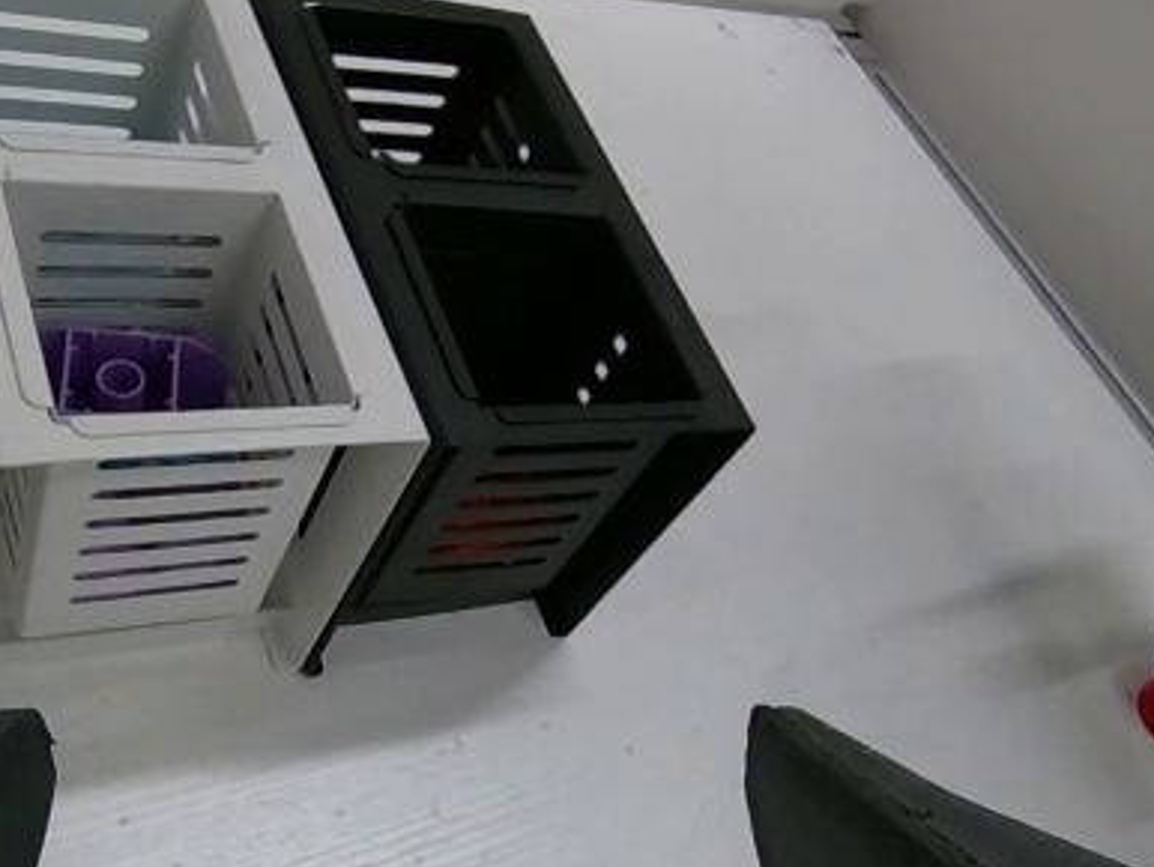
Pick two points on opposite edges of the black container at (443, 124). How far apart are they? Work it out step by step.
True size ≈ 22.2 cm
Opposite edges: (474, 11), (559, 633)
Size in the image = √((559 - 474)² + (633 - 11)²) = 628 px
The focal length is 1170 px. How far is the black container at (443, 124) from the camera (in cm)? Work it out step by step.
Depth = focal length × true size / size in the image = 1170 × 22.2 / 628 = 41.4 cm
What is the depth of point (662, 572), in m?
0.482
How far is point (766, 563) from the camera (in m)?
0.508
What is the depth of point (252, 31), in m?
0.358
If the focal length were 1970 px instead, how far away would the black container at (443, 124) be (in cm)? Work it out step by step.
Depth = focal length × true size / size in the image = 1970 × 22.2 / 628 = 69.6 cm
